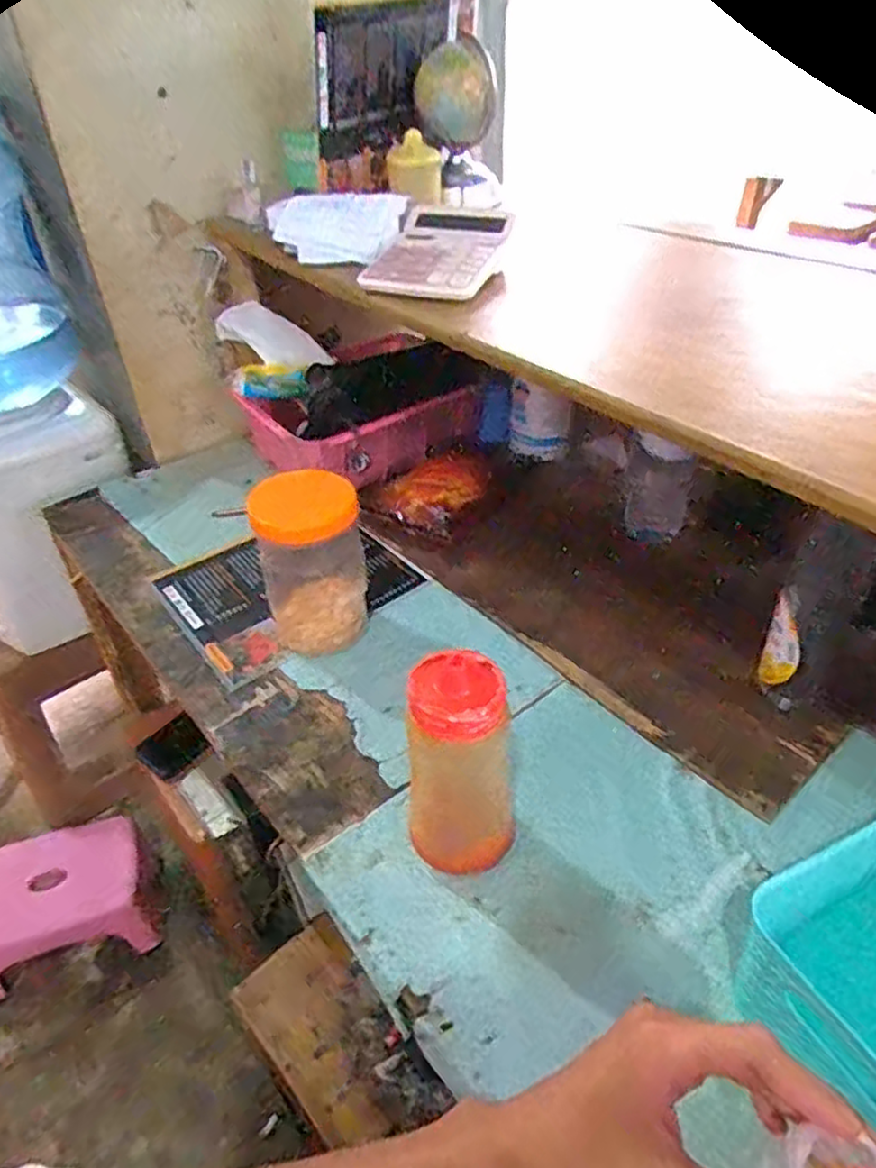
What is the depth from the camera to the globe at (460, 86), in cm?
88.6
